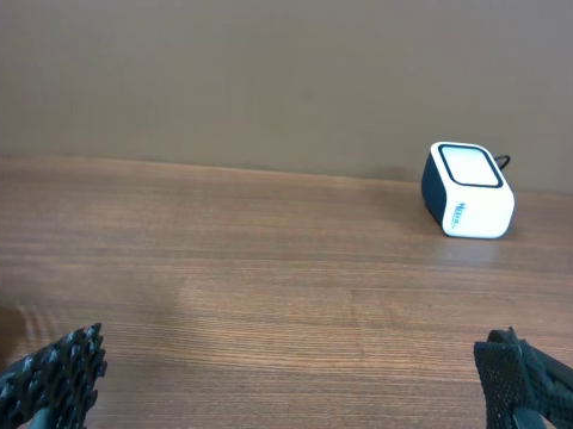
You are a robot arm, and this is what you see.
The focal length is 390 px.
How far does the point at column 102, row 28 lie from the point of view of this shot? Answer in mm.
529 millimetres
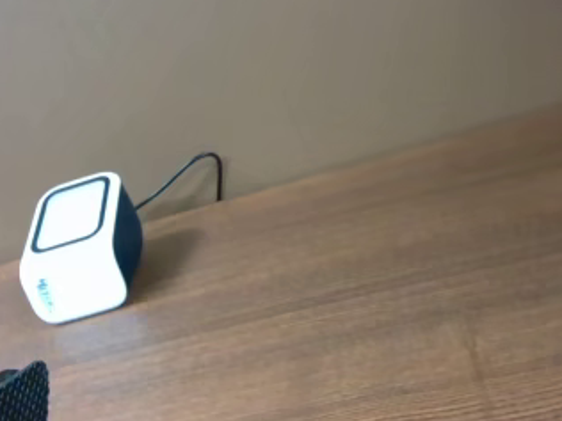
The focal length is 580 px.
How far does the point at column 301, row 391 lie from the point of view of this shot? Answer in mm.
363 millimetres
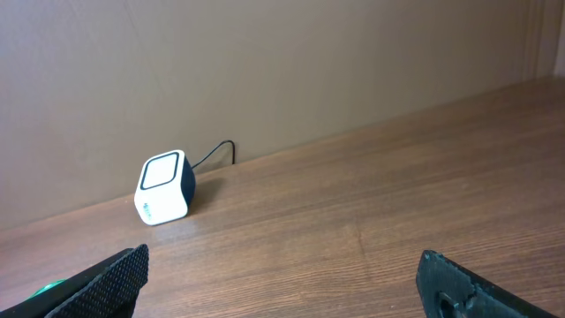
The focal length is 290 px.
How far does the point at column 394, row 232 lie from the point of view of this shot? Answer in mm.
336 millimetres
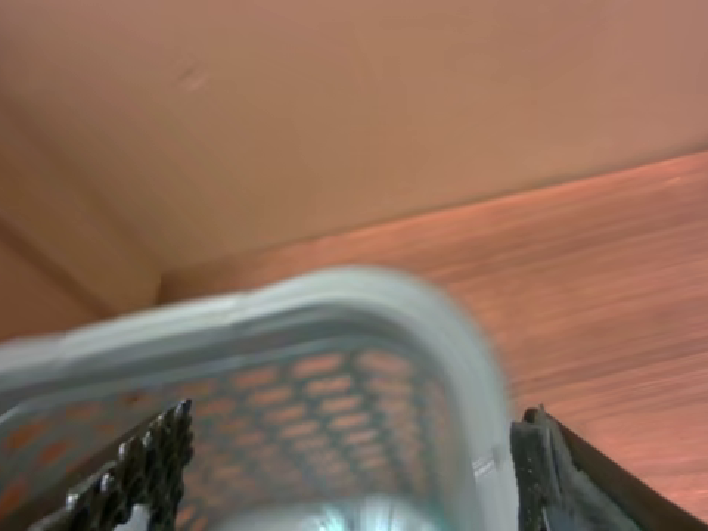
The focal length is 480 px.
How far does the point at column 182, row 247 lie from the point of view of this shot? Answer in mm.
622 millimetres
